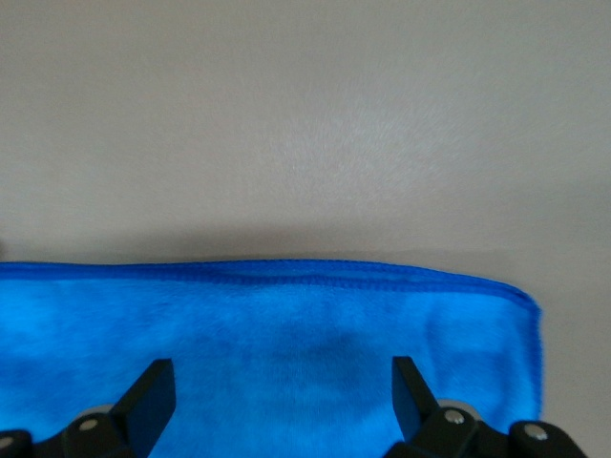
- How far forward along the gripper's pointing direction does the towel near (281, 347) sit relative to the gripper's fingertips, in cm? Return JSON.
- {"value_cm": 3.5}
